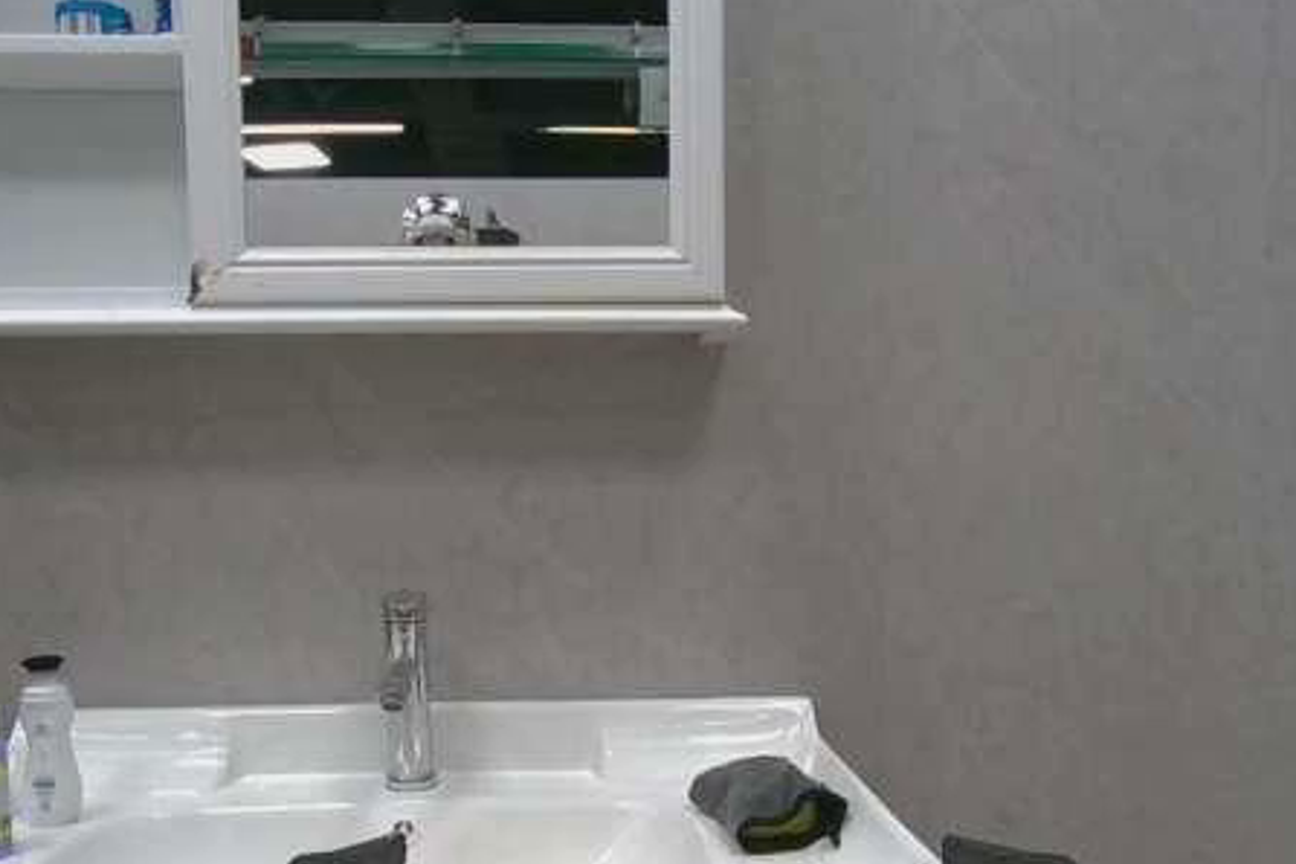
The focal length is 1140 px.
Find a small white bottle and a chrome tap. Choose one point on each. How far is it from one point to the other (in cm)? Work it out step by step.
Small white bottle: at (44, 775), depth ≈ 89.3 cm
Chrome tap: at (407, 610), depth ≈ 96.8 cm
Gap across the image ≈ 30.4 cm
Depth gap = 96.8 − 89.3 = 7.5 cm
Distance = √(gap across the image² + depth gap²) = √(30.4² + 7.5²) = 31.3 cm
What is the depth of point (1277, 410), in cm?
103.4
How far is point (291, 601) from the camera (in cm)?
103.4
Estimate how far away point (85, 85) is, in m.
0.958
